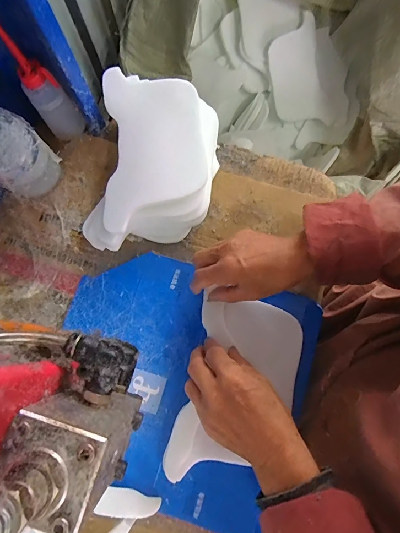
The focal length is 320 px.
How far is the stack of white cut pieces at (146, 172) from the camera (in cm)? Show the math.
Opposite edges: (116, 67), (116, 251)
Real size ≈ 26.4 cm
Size in the image = 251 − 67 = 184 px
Depth = focal length × real size ÷ size in the image = 320 × 26.4 ÷ 184 = 45.9 cm
